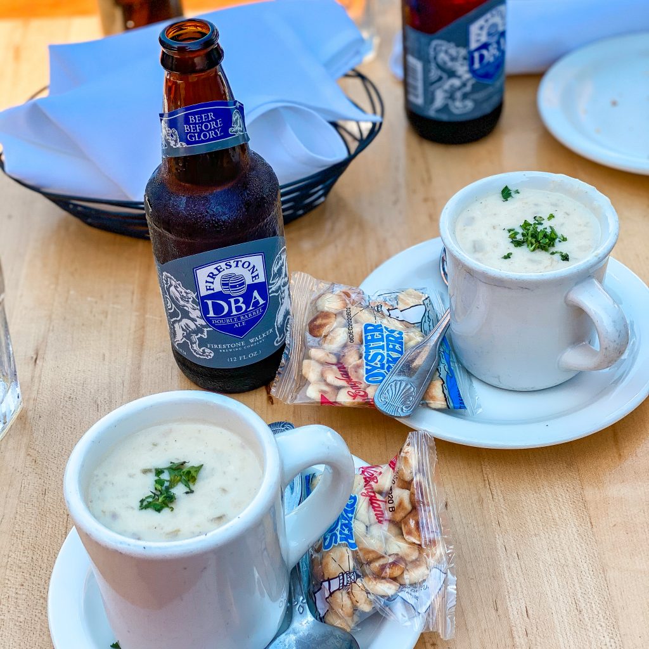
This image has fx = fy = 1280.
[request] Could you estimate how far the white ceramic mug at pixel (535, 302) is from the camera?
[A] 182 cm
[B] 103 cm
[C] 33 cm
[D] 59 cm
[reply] [D] 59 cm
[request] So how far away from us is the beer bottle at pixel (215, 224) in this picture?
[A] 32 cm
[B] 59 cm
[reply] [B] 59 cm
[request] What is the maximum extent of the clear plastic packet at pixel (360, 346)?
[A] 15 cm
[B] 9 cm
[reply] [B] 9 cm
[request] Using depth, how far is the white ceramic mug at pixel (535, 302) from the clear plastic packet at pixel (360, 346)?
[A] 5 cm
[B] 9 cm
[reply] [B] 9 cm
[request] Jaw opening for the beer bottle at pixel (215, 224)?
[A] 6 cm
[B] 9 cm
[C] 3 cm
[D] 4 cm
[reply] [A] 6 cm
